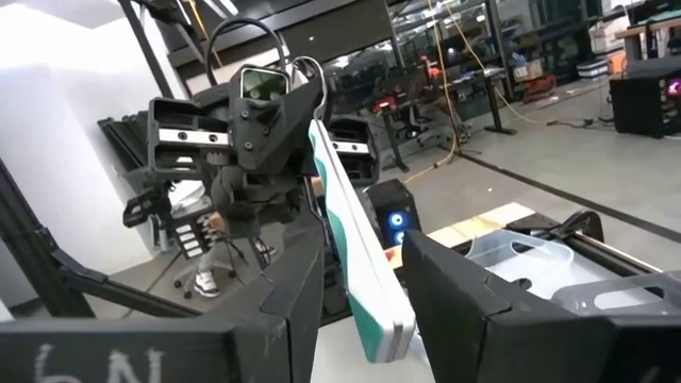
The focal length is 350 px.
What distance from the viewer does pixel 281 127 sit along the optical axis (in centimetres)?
22.5

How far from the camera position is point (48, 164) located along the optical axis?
11.695 ft

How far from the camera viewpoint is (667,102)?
257.9 cm

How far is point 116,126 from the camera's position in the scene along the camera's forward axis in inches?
145.56

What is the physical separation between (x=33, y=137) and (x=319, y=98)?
14.887ft

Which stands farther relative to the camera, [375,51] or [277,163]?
[375,51]

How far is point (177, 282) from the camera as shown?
10.263 feet

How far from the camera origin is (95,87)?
12.171ft

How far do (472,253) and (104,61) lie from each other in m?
4.647

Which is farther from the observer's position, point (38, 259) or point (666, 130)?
point (666, 130)

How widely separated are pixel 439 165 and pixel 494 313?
402.5 centimetres

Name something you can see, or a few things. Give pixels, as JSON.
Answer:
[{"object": "teal-handled silver-bowled spoon", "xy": [351, 250]}]

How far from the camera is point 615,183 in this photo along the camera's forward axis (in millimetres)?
2292

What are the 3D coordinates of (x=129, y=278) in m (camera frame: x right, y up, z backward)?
(-2.273, -0.973, -3.720)

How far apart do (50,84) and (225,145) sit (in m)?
4.321

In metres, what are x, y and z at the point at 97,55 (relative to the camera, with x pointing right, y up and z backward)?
(-2.681, 1.474, -3.796)

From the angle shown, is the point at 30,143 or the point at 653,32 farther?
the point at 30,143

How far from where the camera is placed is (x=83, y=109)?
11.718ft
